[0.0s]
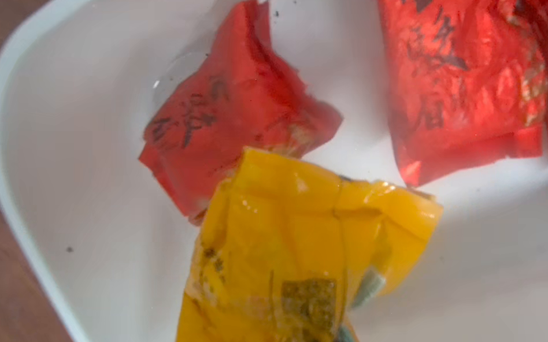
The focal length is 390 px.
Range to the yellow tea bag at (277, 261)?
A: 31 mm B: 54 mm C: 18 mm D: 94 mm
D
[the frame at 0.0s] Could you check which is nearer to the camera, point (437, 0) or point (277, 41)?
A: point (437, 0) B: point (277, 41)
A
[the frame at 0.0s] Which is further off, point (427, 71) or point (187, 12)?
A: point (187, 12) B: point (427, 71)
A
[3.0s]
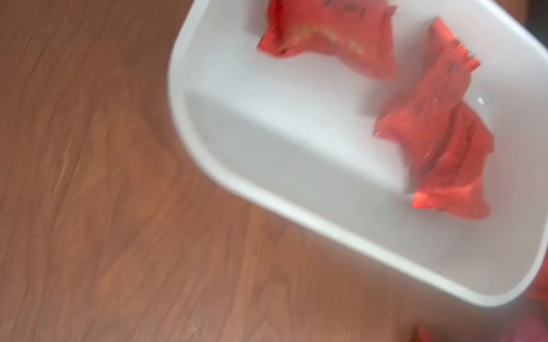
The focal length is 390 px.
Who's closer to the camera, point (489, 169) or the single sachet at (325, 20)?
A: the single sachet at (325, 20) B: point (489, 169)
A
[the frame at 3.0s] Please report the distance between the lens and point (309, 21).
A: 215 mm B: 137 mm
A
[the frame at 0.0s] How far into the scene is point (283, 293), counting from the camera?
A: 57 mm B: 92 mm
B
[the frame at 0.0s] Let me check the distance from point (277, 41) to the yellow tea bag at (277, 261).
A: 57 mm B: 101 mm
B
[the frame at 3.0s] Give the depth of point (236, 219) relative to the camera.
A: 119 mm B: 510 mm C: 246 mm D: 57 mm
C
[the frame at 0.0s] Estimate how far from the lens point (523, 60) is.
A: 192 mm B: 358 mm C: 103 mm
C
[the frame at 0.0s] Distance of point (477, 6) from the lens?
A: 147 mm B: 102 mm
B
